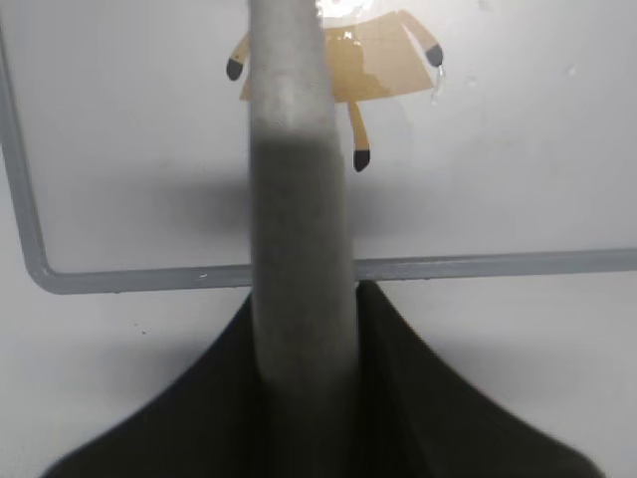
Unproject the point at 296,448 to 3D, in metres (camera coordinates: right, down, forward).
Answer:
(-0.004, 0.037, 0.079)

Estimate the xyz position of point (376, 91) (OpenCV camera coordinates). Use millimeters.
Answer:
(18, -41, 153)

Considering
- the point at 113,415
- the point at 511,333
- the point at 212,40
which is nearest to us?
the point at 212,40

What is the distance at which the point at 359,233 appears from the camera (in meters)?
0.17

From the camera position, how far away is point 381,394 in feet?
0.26

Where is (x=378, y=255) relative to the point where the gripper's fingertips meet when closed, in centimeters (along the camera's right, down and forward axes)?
(2.1, -1.3, 4.6)

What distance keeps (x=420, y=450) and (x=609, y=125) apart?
133mm

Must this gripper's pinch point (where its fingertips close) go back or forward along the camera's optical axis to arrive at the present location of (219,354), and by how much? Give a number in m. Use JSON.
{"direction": "back", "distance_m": 0.035}

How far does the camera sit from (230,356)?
0.09 m

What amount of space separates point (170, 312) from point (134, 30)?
99 mm

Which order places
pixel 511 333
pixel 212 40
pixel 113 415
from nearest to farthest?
pixel 212 40 < pixel 511 333 < pixel 113 415

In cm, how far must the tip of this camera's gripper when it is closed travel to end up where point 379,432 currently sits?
4.2

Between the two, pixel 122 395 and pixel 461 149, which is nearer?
pixel 461 149

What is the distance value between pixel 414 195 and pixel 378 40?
50mm

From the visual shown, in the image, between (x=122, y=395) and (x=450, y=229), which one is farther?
(x=122, y=395)

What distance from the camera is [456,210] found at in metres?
0.16

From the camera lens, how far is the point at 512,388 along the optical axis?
0.18 m

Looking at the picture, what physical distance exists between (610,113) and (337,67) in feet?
0.28

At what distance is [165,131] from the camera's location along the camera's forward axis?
16.2 cm

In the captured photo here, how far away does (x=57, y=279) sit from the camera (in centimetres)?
17.7

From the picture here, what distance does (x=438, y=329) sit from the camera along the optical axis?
17.8cm

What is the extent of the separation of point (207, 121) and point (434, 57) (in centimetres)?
7.4

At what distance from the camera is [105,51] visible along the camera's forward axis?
15.7 cm

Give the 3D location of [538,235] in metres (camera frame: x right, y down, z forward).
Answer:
(0.072, 0.005, 0.161)

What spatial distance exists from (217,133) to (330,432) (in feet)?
0.35

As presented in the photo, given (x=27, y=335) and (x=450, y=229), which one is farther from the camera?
(x=27, y=335)

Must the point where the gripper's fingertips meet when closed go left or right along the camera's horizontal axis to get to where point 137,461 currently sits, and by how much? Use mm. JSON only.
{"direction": "left", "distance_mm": 20}
